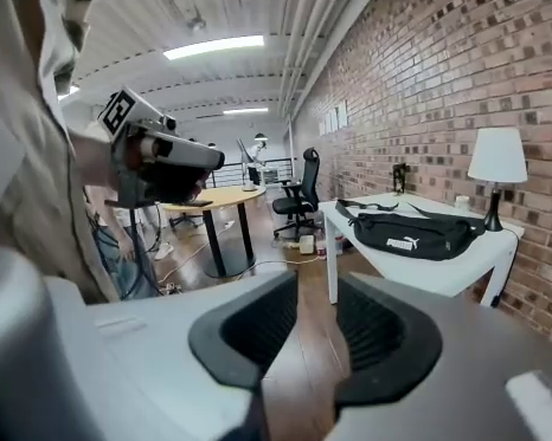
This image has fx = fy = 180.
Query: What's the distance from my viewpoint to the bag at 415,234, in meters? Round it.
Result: around 0.43 meters
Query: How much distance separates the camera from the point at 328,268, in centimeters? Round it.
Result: around 119 centimeters
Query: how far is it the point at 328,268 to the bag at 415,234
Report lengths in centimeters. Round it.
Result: around 82 centimeters
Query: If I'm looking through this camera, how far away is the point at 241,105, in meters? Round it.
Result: around 4.71 meters
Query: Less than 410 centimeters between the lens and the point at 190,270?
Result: yes
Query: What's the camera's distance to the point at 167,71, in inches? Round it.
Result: around 112 inches
